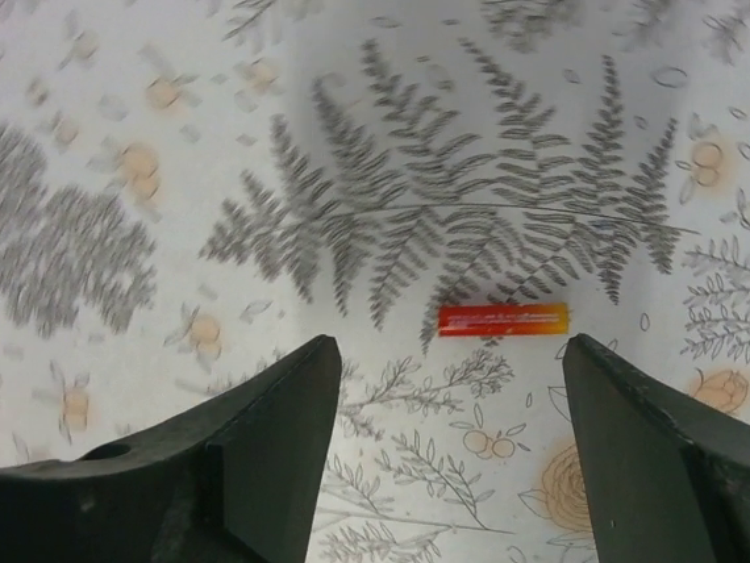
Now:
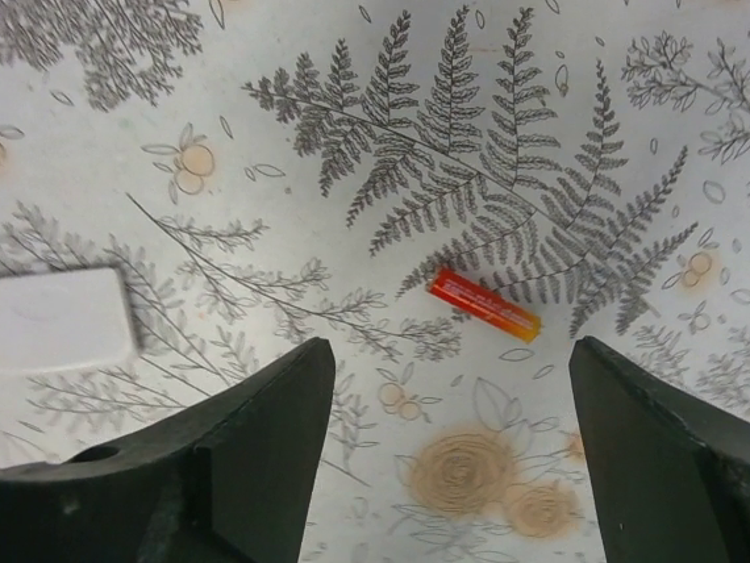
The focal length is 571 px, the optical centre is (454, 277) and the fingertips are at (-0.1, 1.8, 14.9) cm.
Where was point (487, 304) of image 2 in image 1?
[500, 320]
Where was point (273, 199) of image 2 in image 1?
[275, 327]
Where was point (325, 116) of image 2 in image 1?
[270, 239]
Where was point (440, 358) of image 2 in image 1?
[499, 387]
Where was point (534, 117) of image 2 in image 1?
[439, 127]
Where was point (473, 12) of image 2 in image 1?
[326, 78]
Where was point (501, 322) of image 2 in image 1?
[524, 329]
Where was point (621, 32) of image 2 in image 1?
out of view
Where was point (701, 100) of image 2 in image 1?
[591, 1]
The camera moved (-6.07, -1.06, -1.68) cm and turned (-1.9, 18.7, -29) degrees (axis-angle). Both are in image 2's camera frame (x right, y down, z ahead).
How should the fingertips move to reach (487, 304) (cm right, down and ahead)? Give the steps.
Same point in image 1: (500, 320)
Lens distortion: small
Corrected for the turn = (500, 320) rotated by (1.9, -18.7, 29) degrees = (296, 273)
Parallax in x = 296 - 487 = -191 px
Pixels from centre = 296 - 454 = -158 px
Depth = (focal length × move right - pixels from centre × move ahead) / parallax = (571 × (-6.07) - (-158) × (-1.68)) / (-191) = (-3465.97 - 265.44) / (-191) = -3731.41 / (-191) = 19.5 cm
Right of the camera = (x - centre x) × depth / focal length = (487 - 454) × 19.5 / 571 = 1.1 cm
Down from the camera = (y - centre y) × depth / focal length = (304 - 277) × 19.5 / 571 = 0.9 cm
From the fingertips = (right, down, depth) - fingertips = (1.1, 0.9, 19.5) - (-0.1, 1.8, 14.9) = (1.2, -0.9, 4.6) cm
Between the fingers? no
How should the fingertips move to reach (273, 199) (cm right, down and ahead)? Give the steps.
Same point in image 1: (275, 327)
Lens distortion: small
Corrected for the turn = (275, 327) rotated by (1.9, -18.7, 29) degrees = (49, 154)
Parallax in x = 49 - 273 = -224 px
Pixels from centre = 49 - 454 = -405 px
Depth = (focal length × move right - pixels from centre × move ahead) / parallax = (571 × (-6.07) - (-405) × (-1.68)) / (-224) = (-3465.97 - 680.4) / (-224) = -4146.37 / (-224) = 18.5 cm
Right of the camera = (x - centre x) × depth / focal length = (273 - 454) × 18.5 / 571 = -5.9 cm
Down from the camera = (y - centre y) × depth / focal length = (199 - 277) × 18.5 / 571 = -2.5 cm
From the fingertips = (right, down, depth) - fingertips = (-5.9, -2.5, 18.5) - (-0.1, 1.8, 14.9) = (-5.8, -4.3, 3.6) cm
Between the fingers? no
